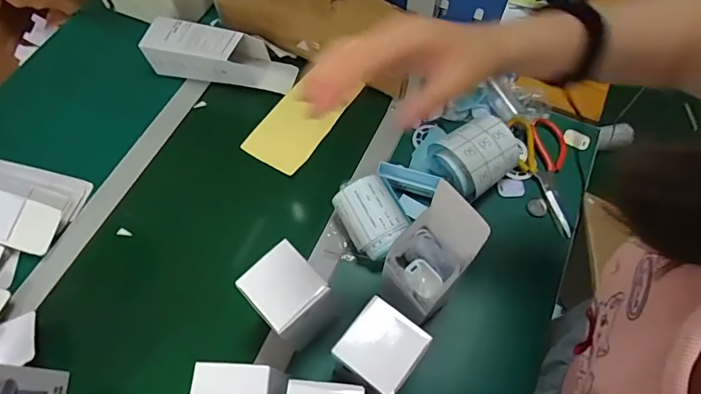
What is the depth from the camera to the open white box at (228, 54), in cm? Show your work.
Opposite edges: (138, 43), (298, 70)
Physical span across the line of sight ≈ 28.1 cm
Apparent span = √((298 − 138)² + (70 − 43)²) = 162 px
Focal length ≈ 450 px
Distance from the camera = focal length × physical span / apparent span = 450 × 28.1 / 162 = 78.1 cm
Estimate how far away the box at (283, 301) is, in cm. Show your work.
Opposite edges: (258, 260), (320, 328)
Physical span across the line of sight ≈ 10.9 cm
Apparent span = √((320 − 258)² + (328 − 260)²) = 92 px
Distance from the camera = focal length × physical span / apparent span = 450 × 10.9 / 92 = 53.3 cm
